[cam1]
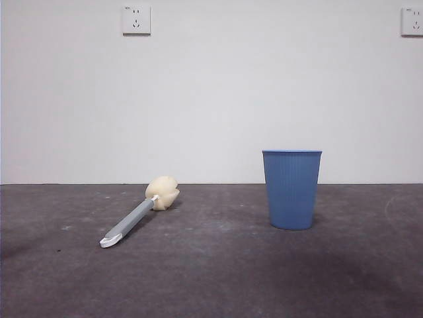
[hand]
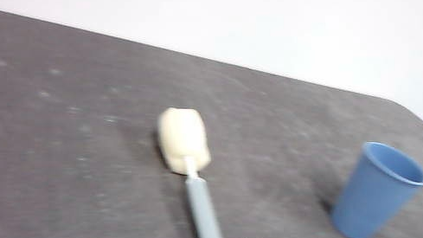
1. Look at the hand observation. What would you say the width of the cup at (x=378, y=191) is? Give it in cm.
7.0 centimeters
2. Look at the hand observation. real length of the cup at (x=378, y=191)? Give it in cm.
12.7 centimeters
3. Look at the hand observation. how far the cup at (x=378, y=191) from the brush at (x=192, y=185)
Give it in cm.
21.3 centimeters
